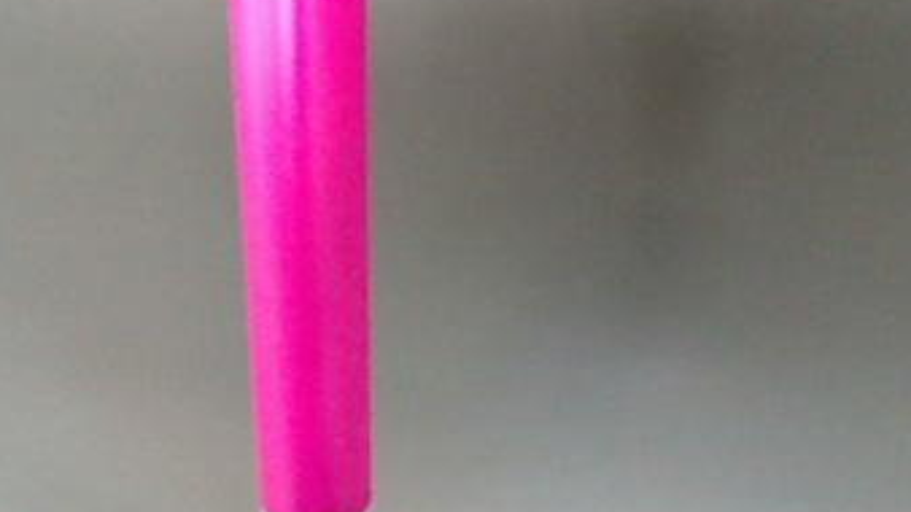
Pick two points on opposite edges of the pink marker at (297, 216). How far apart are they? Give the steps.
Actual span ≈ 1.4 cm
Edge pixels: (242, 219), (371, 213)
Span in pixels = √((371 - 242)² + (219 - 213)²) = 129 px
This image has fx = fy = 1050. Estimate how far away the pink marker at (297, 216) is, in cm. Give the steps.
Depth = focal length · actual span / span in pixels = 1050 · 1.4 / 129 = 11.4 cm
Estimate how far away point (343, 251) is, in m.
0.116
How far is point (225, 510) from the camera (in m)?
0.357
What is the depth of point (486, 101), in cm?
25.0
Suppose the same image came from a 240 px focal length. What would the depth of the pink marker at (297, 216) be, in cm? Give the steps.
Depth = focal length · actual span / span in pixels = 240 · 1.4 / 129 = 2.6 cm
